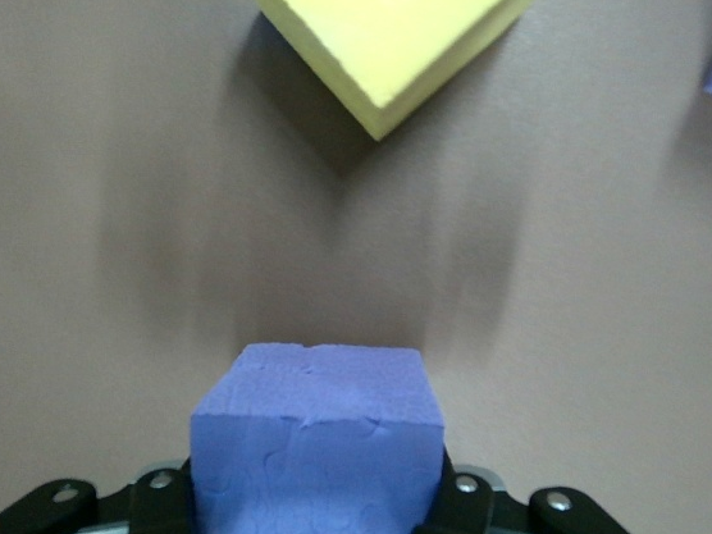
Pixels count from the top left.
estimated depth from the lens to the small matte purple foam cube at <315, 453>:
11.3 cm
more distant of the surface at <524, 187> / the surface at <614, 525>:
The surface at <524, 187>
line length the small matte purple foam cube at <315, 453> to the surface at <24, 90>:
15.9 cm
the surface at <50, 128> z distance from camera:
17.2 cm
